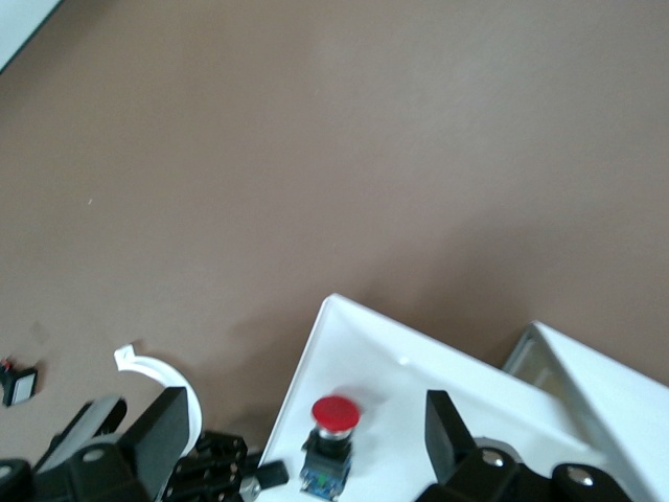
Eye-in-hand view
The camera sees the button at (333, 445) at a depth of 30.7 cm.
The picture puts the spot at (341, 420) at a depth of 30.1 cm.
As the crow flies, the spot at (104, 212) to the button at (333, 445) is 41.7 cm.
